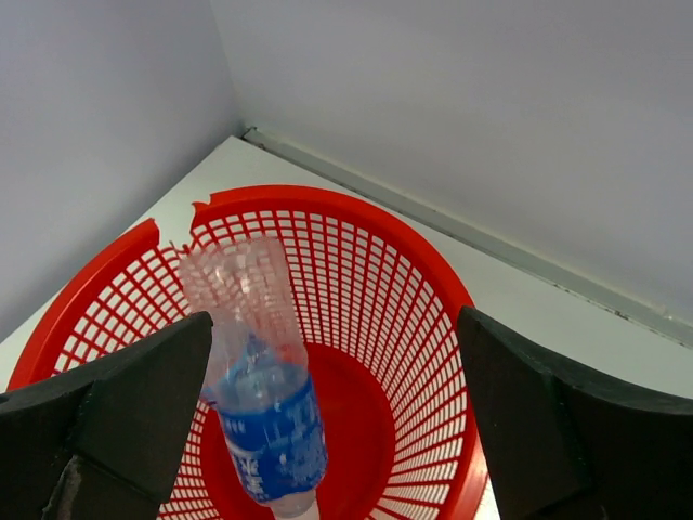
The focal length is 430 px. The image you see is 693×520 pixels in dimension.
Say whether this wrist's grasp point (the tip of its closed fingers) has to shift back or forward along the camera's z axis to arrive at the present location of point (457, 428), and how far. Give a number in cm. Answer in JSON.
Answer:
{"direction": "forward", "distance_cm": 7.8}

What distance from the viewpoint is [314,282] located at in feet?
1.135

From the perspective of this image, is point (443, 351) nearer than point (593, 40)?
Yes

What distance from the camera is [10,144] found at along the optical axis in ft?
1.351

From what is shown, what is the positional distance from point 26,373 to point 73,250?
351mm

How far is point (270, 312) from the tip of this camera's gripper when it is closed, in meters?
0.109

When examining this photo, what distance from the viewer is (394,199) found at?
58.1 centimetres

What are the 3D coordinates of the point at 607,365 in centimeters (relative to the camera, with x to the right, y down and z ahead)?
(26.9, 10.6, 43.9)

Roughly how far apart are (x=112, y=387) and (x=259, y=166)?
1.827 ft

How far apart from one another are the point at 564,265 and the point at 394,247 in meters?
0.335

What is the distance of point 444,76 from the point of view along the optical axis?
1.398 feet

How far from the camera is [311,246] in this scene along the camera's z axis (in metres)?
0.311

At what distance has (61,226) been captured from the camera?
495 millimetres

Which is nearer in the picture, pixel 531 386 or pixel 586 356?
pixel 531 386

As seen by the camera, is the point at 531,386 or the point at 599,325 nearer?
the point at 531,386

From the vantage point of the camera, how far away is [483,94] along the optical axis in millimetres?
417

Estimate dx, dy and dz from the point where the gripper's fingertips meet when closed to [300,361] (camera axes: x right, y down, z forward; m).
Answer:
(-0.024, 0.040, 0.108)

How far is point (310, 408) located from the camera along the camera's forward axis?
25.7cm

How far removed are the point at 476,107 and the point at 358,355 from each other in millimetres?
274

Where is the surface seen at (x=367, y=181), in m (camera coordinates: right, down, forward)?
(0.027, -0.114, 0.601)

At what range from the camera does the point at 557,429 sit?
78mm

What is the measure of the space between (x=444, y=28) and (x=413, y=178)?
0.644ft

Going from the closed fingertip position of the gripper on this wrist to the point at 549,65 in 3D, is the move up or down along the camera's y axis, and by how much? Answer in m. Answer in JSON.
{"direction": "up", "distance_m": 0.188}

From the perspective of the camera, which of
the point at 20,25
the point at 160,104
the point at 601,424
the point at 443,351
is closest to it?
the point at 601,424

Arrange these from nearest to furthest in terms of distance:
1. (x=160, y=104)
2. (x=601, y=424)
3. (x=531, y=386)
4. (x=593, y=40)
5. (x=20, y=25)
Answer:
1. (x=601, y=424)
2. (x=531, y=386)
3. (x=593, y=40)
4. (x=20, y=25)
5. (x=160, y=104)

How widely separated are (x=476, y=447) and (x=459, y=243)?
36.0cm

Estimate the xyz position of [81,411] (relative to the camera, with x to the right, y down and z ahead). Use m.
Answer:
(-0.049, 0.027, 0.078)
